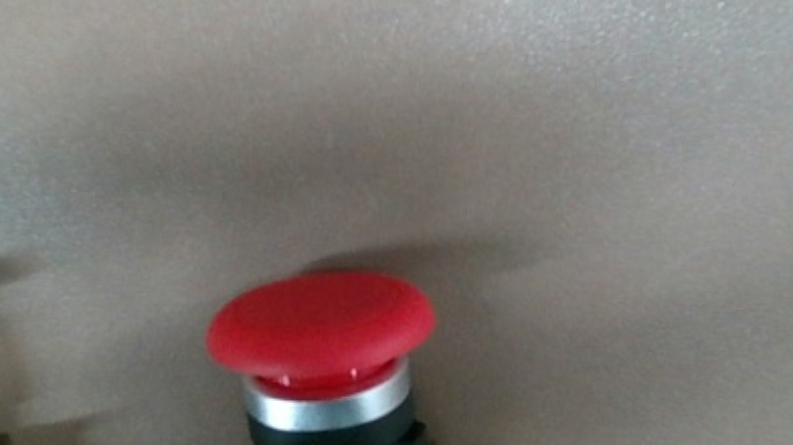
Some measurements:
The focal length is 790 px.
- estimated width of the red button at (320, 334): 4 cm
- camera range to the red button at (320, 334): 13 cm
